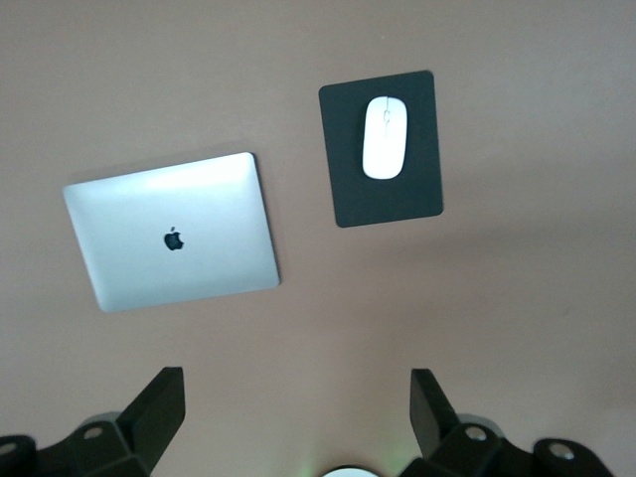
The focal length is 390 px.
### Does the closed silver laptop located at 175,233 come before or after the image centre in a left-to-right scan?
Before

### If the closed silver laptop located at 175,233 and the white mouse located at 385,137 traded places in a tray, with the closed silver laptop located at 175,233 moving to where the white mouse located at 385,137 is, which way in the image would the closed silver laptop located at 175,233 move, right or left?
Right

